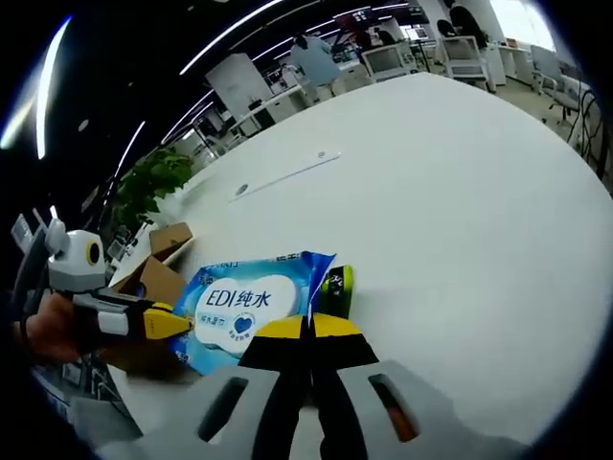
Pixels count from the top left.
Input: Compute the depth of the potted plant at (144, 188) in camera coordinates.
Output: Maybe 20.7 inches.
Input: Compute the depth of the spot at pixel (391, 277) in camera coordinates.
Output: The camera is 6.4 inches from the spot at pixel (391, 277).
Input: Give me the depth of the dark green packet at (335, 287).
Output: I'd estimate 7.0 inches.
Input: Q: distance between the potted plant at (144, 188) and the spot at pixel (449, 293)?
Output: Best guess: 31.9 inches.
